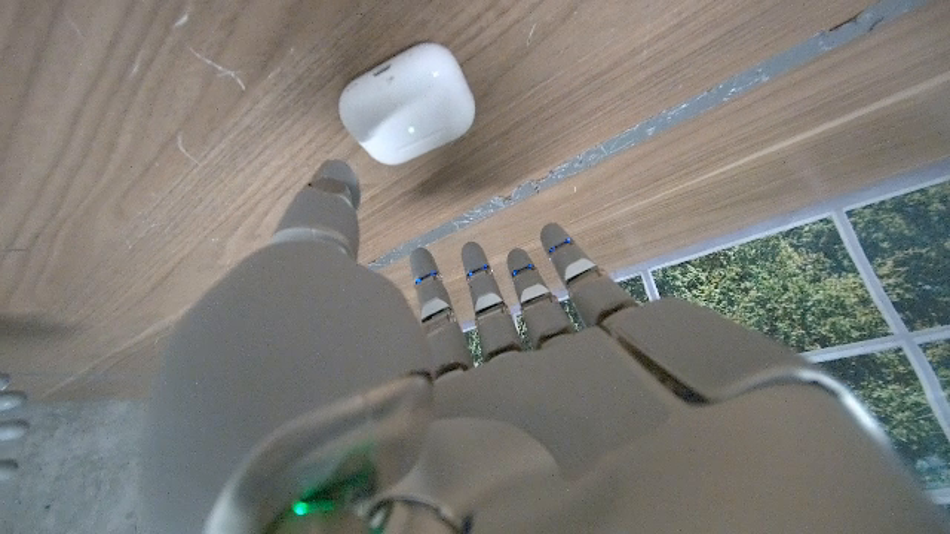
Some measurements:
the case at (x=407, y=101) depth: 14.3 centimeters
